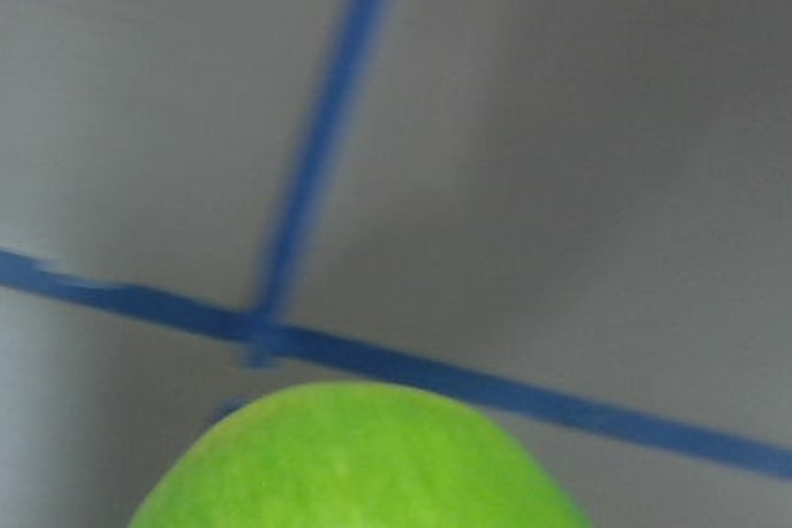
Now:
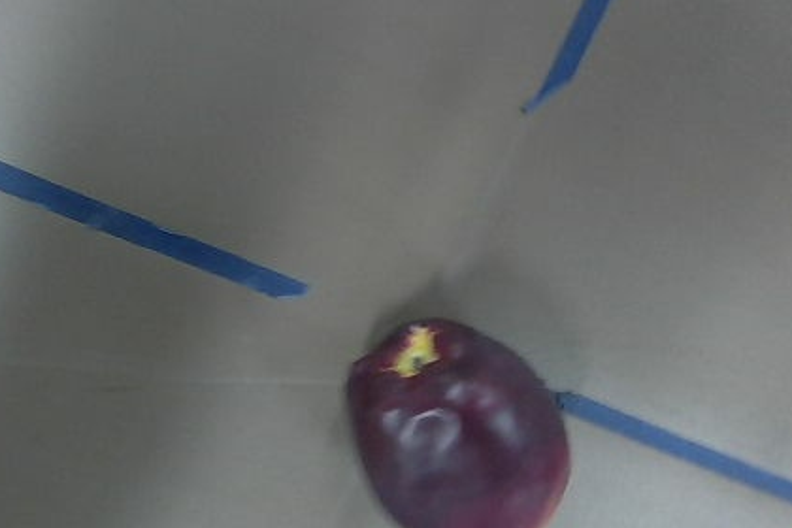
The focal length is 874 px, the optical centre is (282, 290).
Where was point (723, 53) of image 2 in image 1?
out of view
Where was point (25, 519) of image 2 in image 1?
out of view
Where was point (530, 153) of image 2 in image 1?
out of view
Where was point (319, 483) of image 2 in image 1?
out of view
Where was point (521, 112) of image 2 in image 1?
out of view
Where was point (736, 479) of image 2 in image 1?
out of view
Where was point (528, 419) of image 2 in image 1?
out of view
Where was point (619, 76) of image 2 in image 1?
out of view
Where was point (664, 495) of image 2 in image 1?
out of view
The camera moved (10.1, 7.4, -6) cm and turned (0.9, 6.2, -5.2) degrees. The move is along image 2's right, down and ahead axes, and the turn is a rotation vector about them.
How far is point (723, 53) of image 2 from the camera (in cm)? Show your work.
Match in image 1: out of view, so can't triangulate
Depth: about 34.1 cm
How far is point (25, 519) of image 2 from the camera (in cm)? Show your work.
Match in image 1: out of view, so can't triangulate
Depth: about 34.9 cm
